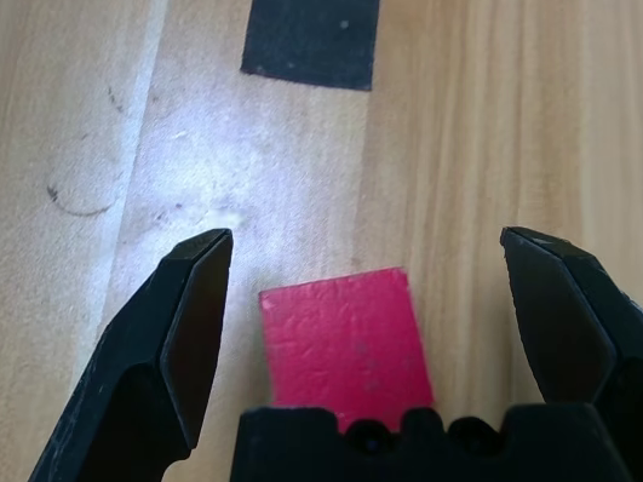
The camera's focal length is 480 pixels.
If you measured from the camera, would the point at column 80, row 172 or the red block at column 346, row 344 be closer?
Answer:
the red block at column 346, row 344
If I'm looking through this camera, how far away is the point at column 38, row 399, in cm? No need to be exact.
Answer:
14 centimetres
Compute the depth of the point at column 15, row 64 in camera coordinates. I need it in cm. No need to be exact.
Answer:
17 centimetres
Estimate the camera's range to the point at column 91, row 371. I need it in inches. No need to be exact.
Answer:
3 inches
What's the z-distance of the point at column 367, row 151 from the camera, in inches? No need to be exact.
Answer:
7 inches
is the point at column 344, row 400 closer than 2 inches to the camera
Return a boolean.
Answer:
false
